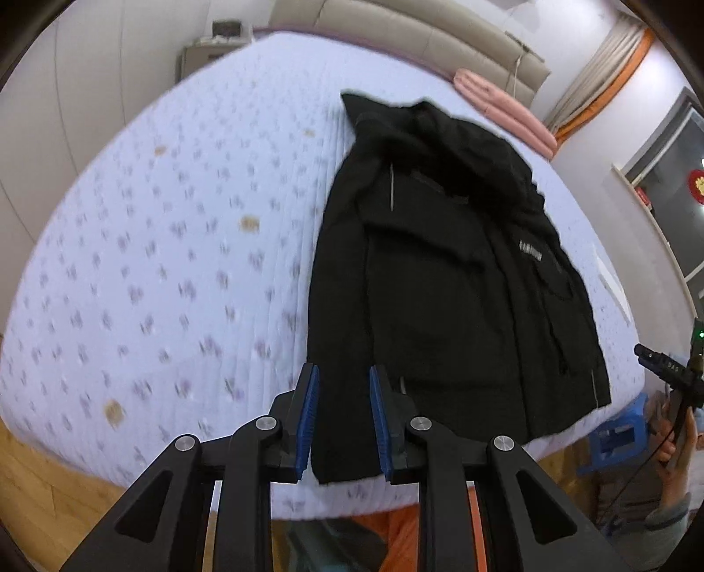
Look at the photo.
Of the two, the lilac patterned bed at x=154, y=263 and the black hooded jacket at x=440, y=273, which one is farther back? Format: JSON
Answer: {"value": "black hooded jacket"}
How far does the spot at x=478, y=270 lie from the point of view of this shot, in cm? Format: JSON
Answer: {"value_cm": 30}
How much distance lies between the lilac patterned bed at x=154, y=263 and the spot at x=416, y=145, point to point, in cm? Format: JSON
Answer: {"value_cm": 36}
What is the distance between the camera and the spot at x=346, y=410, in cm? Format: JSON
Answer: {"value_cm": 19}
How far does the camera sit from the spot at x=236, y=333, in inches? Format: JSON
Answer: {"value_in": 8}
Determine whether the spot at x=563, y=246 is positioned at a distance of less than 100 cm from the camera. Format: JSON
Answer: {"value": true}
